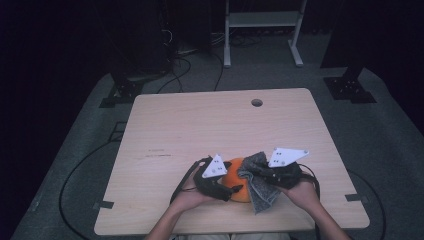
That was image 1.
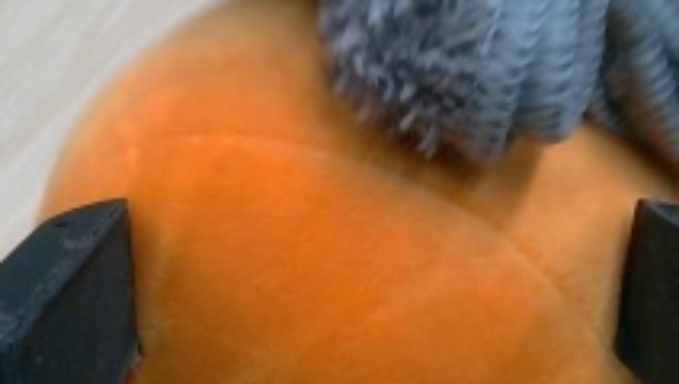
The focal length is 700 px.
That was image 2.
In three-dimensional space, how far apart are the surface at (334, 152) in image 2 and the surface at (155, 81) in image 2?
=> 0.028 m
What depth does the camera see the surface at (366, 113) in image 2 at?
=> 0.098 m
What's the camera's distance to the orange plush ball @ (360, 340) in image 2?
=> 0.085 m
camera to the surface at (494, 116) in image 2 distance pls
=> 0.093 m
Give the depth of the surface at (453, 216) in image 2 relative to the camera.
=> 0.093 m
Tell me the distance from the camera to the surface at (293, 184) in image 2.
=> 0.087 m
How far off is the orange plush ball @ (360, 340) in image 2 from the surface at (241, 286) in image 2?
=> 0.016 m
